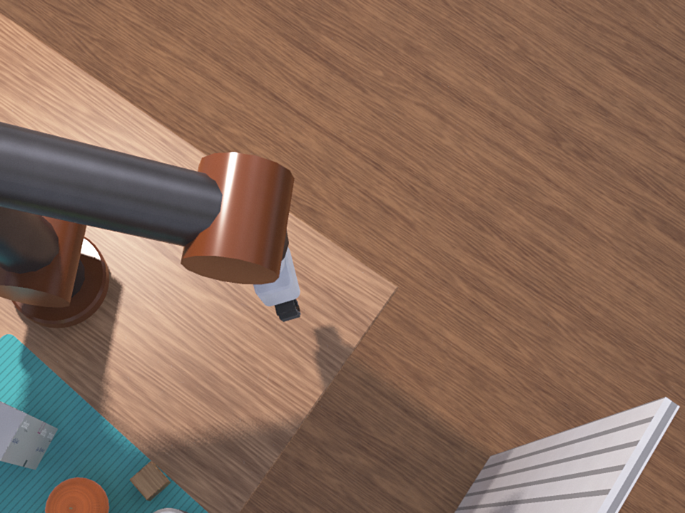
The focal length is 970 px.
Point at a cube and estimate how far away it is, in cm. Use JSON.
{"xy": [150, 481], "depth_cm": 127.8}
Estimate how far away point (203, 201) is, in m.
0.979
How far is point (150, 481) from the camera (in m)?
1.278
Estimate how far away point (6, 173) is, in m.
0.901
